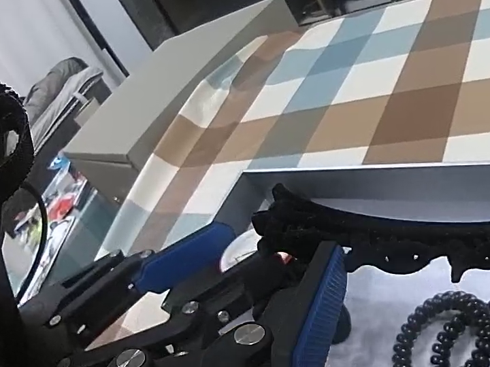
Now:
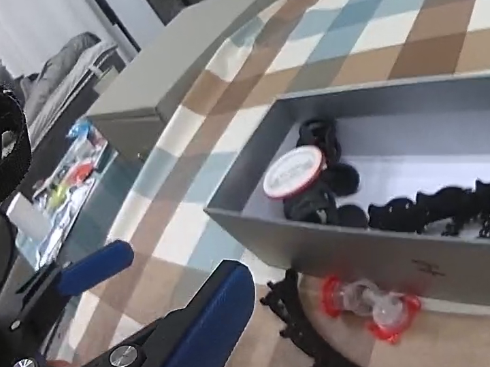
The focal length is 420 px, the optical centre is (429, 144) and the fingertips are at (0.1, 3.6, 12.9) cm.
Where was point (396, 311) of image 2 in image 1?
out of view
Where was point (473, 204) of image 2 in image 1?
[474, 321]
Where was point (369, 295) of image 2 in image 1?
out of view
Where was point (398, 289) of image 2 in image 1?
out of view
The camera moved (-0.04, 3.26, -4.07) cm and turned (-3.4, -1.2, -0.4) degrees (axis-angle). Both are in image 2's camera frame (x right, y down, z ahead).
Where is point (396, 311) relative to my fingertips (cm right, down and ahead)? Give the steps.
Same point in image 1: out of view, so can't triangulate
Depth ≈ 19.1 cm
Right of the camera ≈ -1.6 cm
Down from the camera ≈ 8.1 cm
Offset = (right, down, depth) - fingertips = (-1.6, 8.1, 19.1) - (0.1, 3.6, 12.9) = (-1.7, 4.5, 6.2) cm
Is that point where the fingertips would close? no
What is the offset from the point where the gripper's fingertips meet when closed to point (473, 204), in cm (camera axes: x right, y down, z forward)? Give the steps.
Same point in image 1: (474, 321)
Lens distortion: too large to triangulate
Depth ≈ 19.8 cm
Right of the camera = (x - centre x) × depth / focal length = (473 - 429) × 19.8 / 420 = 2.1 cm
Down from the camera = (y - centre y) × depth / focal length = (204 - 144) × 19.8 / 420 = 2.8 cm
Offset = (right, down, depth) - fingertips = (2.1, 2.8, 19.8) - (0.1, 3.6, 12.9) = (2.0, -0.8, 6.9) cm
Is that point where the fingertips would close? no
